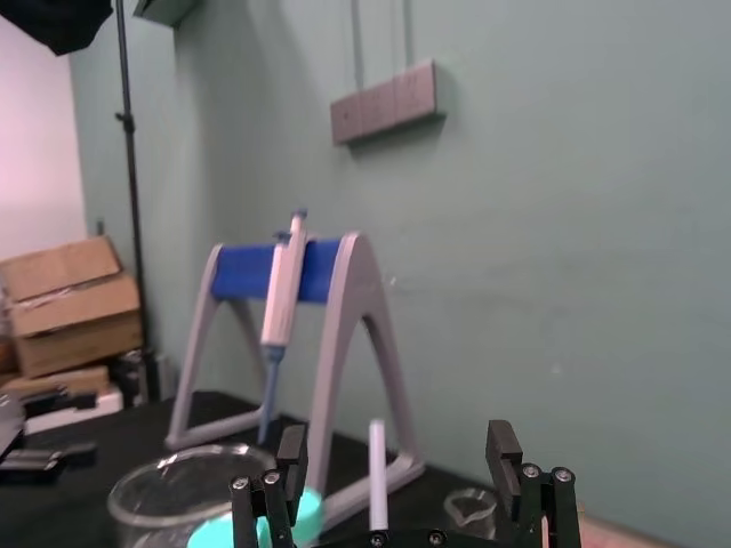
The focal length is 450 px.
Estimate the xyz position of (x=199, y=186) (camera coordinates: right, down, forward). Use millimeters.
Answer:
(-546, -303, 1434)

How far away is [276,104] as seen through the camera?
111.4 centimetres

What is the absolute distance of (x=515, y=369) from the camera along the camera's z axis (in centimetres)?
73.4

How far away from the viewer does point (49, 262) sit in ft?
5.28

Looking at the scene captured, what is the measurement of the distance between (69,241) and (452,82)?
92.28 inches

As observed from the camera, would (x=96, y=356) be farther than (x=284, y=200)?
Yes

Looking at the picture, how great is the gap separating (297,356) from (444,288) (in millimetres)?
488

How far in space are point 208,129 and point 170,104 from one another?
0.941 ft

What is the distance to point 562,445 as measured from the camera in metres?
0.69

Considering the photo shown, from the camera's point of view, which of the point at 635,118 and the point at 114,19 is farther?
the point at 114,19

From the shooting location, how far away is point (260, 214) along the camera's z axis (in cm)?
120.3

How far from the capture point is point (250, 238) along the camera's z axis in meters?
1.25

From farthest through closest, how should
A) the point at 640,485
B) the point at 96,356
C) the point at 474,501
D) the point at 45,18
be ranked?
1. the point at 96,356
2. the point at 45,18
3. the point at 640,485
4. the point at 474,501

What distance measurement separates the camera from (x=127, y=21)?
170.6 centimetres

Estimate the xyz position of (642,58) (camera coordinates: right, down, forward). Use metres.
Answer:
(0.353, -0.289, 0.578)

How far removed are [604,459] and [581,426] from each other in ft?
0.17

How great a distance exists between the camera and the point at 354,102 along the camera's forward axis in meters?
0.88

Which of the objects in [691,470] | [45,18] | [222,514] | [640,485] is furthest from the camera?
[45,18]

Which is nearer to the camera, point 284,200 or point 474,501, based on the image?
point 474,501

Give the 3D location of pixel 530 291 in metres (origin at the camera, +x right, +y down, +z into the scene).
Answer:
(0.252, 0.017, 0.706)

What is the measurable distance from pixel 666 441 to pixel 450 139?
1.835 ft

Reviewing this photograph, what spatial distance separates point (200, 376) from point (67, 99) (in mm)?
1756

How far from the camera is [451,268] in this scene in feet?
2.63
